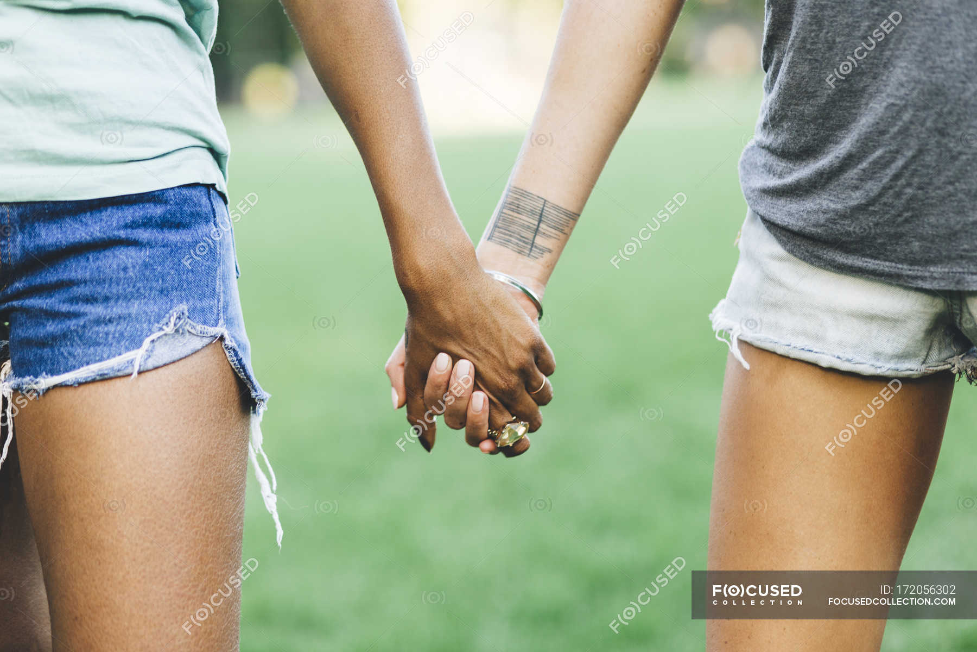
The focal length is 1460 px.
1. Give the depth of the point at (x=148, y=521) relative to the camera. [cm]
82.8 cm
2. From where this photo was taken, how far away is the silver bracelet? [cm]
112.9 cm
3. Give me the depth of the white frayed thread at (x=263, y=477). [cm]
93.1 cm
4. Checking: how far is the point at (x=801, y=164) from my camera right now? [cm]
87.6 cm
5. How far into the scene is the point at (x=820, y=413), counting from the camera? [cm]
89.2 cm
